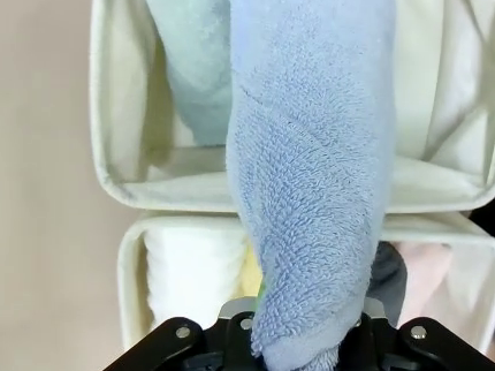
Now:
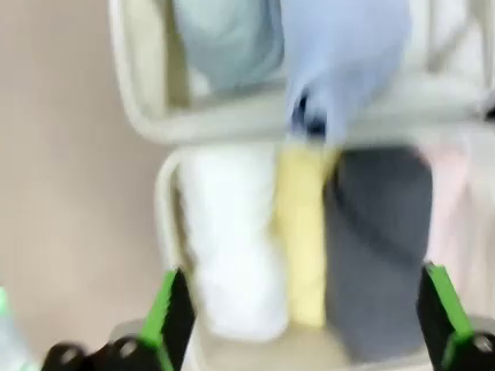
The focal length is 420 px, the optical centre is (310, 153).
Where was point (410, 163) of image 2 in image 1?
[386, 262]
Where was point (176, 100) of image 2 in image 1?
[156, 147]
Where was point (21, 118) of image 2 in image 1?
[1, 132]
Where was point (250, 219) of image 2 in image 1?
[214, 287]
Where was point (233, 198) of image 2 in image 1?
[198, 266]
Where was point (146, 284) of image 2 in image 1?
[109, 316]
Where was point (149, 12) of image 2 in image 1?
[130, 61]
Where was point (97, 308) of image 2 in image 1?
[59, 329]
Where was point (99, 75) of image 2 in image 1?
[82, 103]
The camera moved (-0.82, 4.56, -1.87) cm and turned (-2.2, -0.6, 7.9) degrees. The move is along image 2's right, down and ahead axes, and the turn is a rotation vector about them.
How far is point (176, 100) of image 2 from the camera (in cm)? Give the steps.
In image 1: (156, 147)
Lens distortion: too large to triangulate
Estimated depth ≈ 35.5 cm
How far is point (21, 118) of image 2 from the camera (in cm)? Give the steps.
In image 1: (1, 132)
Lens distortion: too large to triangulate
Estimated depth ≈ 36.5 cm
